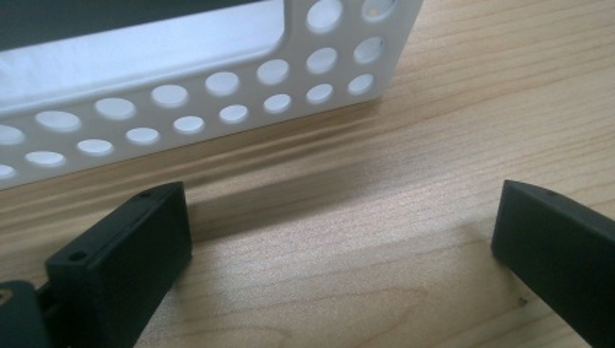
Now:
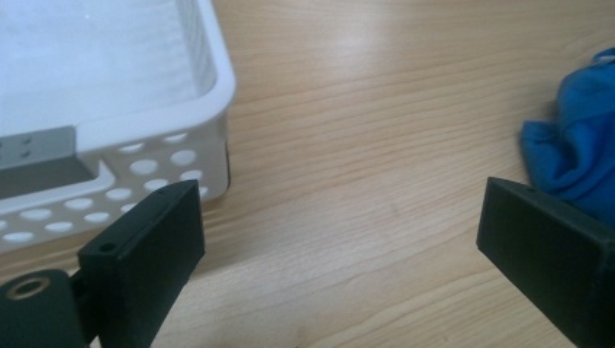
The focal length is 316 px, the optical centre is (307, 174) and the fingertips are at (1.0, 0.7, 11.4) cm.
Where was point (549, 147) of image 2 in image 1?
out of view
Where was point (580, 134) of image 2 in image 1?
out of view
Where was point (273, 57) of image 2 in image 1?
out of view
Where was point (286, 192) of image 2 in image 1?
[460, 96]
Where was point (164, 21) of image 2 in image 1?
out of view
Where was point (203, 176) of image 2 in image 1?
[380, 52]
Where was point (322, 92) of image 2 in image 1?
out of view
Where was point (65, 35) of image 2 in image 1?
out of view
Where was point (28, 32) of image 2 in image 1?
out of view
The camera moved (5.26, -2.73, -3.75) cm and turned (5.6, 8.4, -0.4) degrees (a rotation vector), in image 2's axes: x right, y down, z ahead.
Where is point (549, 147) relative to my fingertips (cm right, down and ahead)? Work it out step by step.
Same point in image 1: out of view, so can't triangulate
Depth ≈ 18.8 cm
Right of the camera = (x − centre x) × depth / focal length = (549 − 307) × 18.8 / 316 = 14.4 cm
Down from the camera = (y − centre y) × depth / focal length = (147 − 174) × 18.8 / 316 = -1.6 cm
Offset = (right, down, depth) − fingertips = (14.4, -1.6, 18.8) − (1.0, 0.7, 11.4) = (13.4, -2.3, 7.4) cm
Between the fingers? no
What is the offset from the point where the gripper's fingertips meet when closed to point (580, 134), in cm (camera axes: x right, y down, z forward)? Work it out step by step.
Same point in image 1: out of view, so can't triangulate
Depth ≈ 16.7 cm
Right of the camera ≈ 14.6 cm
Down from the camera ≈ -2.1 cm
Offset = (right, down, depth) − fingertips = (14.6, -2.1, 16.7) − (1.0, 0.7, 11.4) = (13.6, -2.8, 5.3) cm
Between the fingers? no
